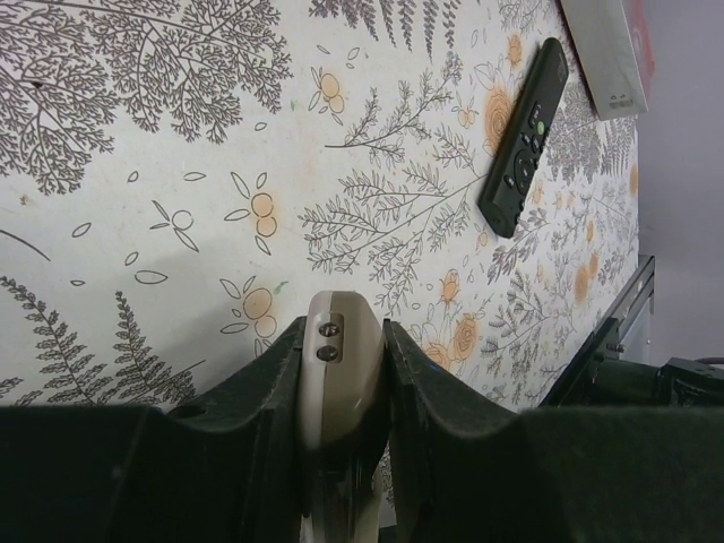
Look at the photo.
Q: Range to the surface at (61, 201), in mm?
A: ~118 mm.
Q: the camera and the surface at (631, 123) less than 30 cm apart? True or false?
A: False.
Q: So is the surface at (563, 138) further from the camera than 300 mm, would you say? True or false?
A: True.
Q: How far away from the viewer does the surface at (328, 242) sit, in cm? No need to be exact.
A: ~19 cm.
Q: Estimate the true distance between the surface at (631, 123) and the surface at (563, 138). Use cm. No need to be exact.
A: ~23 cm.
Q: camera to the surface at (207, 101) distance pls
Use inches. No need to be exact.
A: ~6 in.
